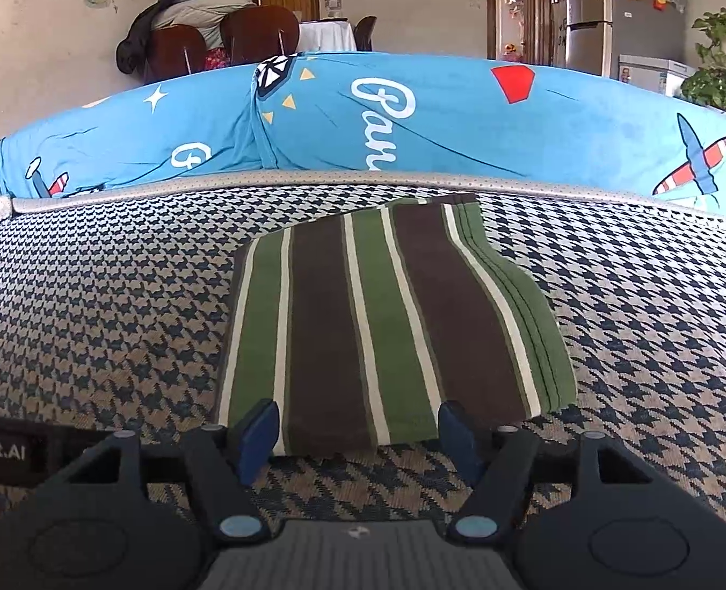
Q: Farther one, the spot at pixel (481, 374) or the spot at pixel (437, 32)?
A: It would be the spot at pixel (437, 32).
Q: Which is closer: the spot at pixel (444, 396), the spot at pixel (110, 132)?
A: Going with the spot at pixel (444, 396).
Q: Where along the depth axis is the spot at pixel (284, 257), counting from the camera? (Unit: m)
A: The spot at pixel (284, 257) sits about 0.288 m away.
